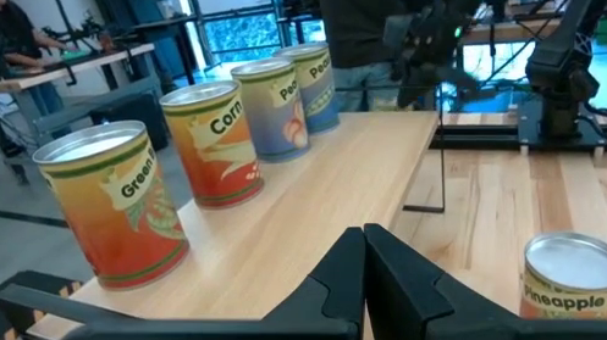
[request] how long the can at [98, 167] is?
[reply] Roughly 11.4 cm.
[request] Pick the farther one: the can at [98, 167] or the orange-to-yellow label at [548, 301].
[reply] The orange-to-yellow label is the farther one.
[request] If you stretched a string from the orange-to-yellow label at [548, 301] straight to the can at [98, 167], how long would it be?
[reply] Roughly 32.4 cm in a straight line.
